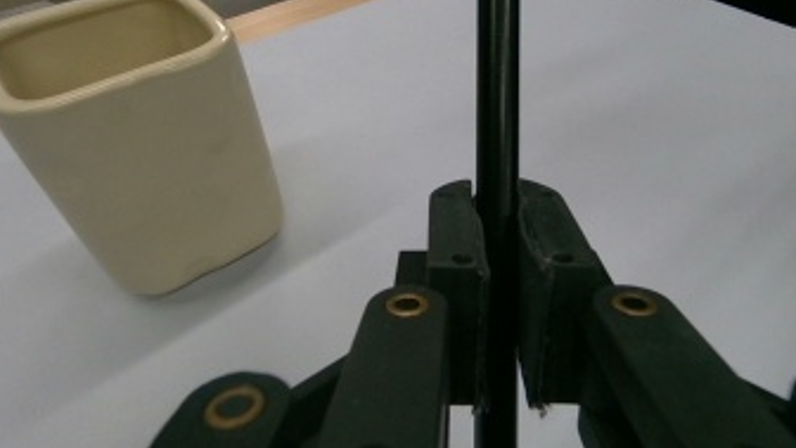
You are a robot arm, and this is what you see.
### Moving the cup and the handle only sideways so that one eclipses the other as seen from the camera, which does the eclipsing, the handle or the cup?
The handle.

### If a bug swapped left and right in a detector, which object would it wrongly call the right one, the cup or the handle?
The cup.

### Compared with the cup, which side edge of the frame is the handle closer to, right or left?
Right.

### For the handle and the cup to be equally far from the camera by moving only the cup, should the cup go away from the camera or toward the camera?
Toward the camera.

